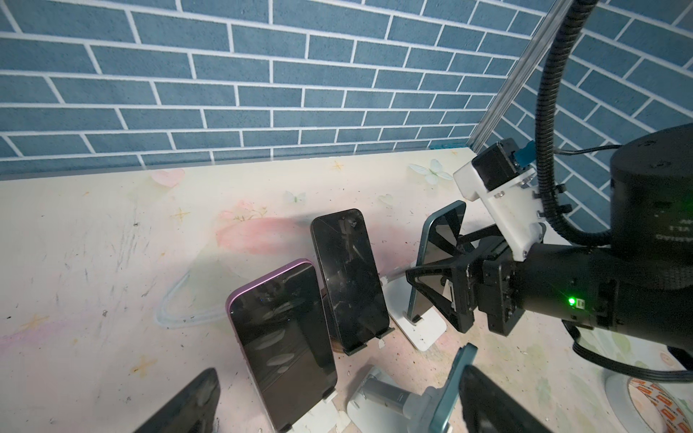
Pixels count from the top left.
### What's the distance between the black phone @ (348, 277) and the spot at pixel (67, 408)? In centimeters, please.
It comes to 31.3 centimeters.

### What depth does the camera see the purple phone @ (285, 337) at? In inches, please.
Around 7.9 inches.

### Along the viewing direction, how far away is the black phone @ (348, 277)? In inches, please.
Roughly 11.4 inches.

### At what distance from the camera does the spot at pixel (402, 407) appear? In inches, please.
9.1 inches from the camera.

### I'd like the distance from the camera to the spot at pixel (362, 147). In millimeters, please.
That's 646 millimeters.

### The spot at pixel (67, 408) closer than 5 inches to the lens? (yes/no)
No.

